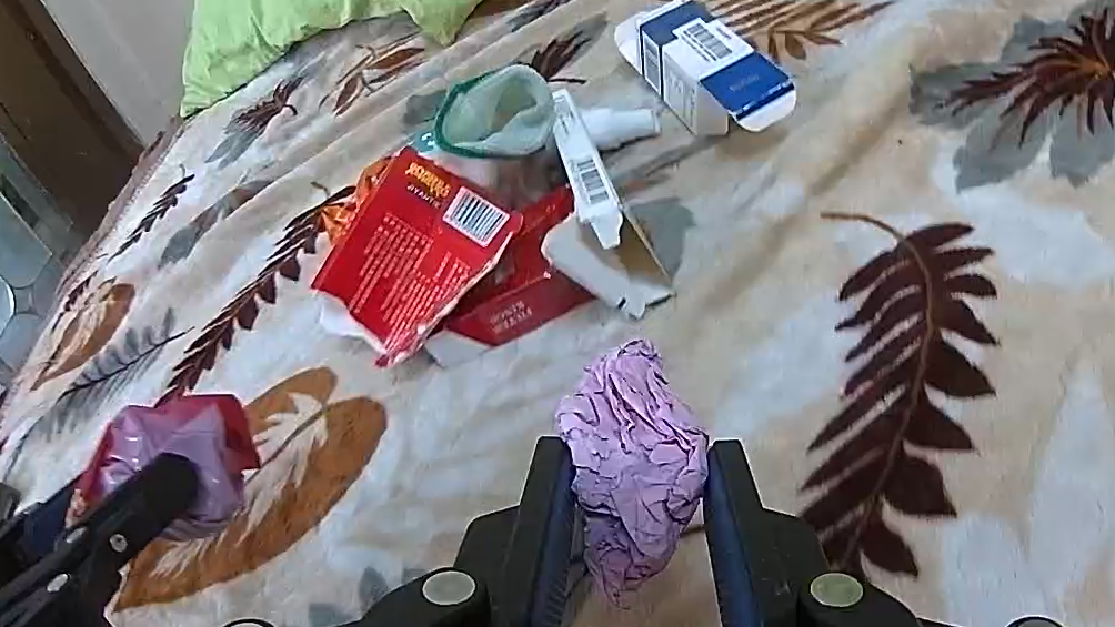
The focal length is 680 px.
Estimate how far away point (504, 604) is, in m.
0.08
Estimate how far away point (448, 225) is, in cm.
29.5
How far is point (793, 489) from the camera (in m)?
0.19
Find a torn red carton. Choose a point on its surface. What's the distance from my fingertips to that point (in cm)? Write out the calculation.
Where the fingertips would meet: at (638, 466), depth ≈ 12.9 cm
Torn red carton: at (424, 235), depth ≈ 29.5 cm
Ahead = object depth - fingertip depth = 29.5 - 12.9 = 16.6 cm
Right of the fingertips ≈ -9.4 cm
Down from the fingertips ≈ -5.5 cm
Distance = sqrt(ahead^2 + right^2 + down^2) = sqrt(16.6^2 + (-9.4)^2 + (-5.5)^2) = 19.9 cm
